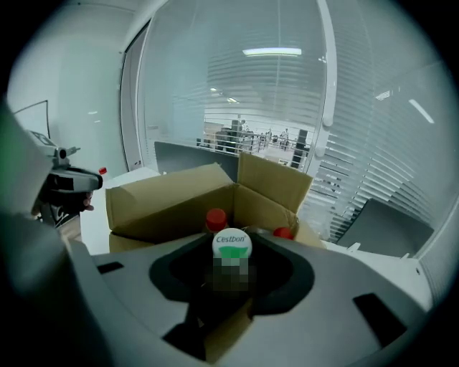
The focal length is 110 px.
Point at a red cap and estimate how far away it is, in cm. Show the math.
Pixel: (216, 218)
Edge pixels: (206, 220), (226, 220)
Size in pixels = 226 − 206 = 20 px
Actual size ≈ 3.0 cm
Distance = focal length × actual size ÷ size in pixels = 110 × 3.0 ÷ 20 = 16.5 cm
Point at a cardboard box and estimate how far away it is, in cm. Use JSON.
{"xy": [160, 209], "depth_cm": 17.7}
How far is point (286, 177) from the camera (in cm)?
19.7
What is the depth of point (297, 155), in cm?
34.7
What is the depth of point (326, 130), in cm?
24.1
